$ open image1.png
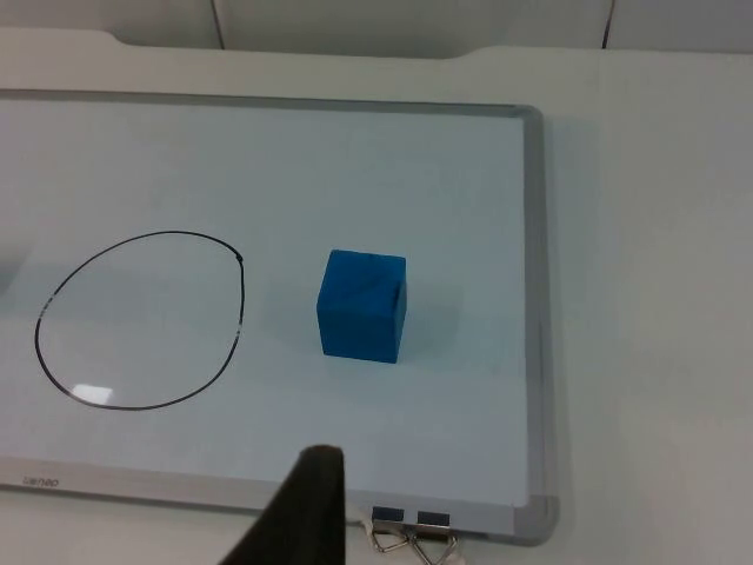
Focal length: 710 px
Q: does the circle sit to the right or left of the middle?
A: left
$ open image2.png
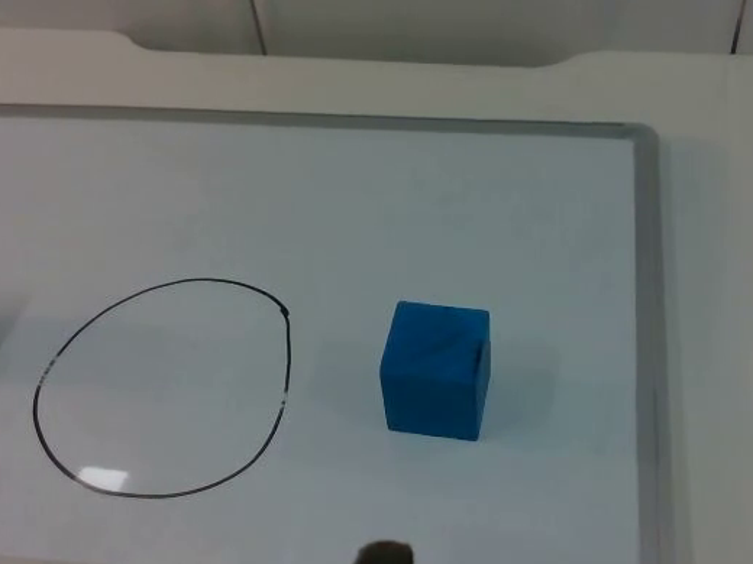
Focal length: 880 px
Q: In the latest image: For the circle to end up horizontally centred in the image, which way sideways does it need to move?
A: right
